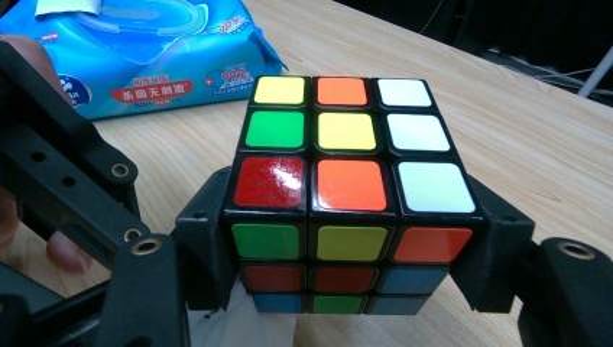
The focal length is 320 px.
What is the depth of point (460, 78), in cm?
35.3
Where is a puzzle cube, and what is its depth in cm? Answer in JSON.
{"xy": [347, 180], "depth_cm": 7.7}
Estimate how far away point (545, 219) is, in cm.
21.0
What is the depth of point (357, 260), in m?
0.081
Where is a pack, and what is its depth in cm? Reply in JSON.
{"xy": [152, 58], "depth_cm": 23.9}
